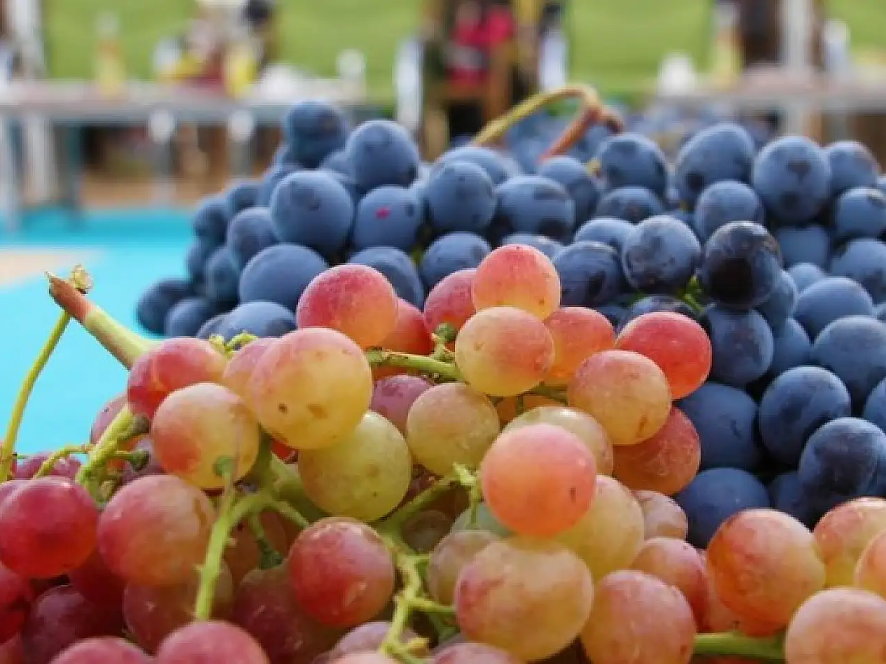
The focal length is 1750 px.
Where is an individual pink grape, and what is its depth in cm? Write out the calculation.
Pixel: (311, 387)
Edge pixels: (263, 426), (358, 347)
Size in the image = √((358 − 263)² + (426 − 347)²) = 124 px
Real size ≈ 2.2 cm
Depth = focal length × real size / size in the image = 1750 × 2.2 / 124 = 31.0 cm
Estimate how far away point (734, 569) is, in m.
0.312
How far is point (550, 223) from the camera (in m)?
0.431
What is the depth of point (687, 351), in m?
0.349
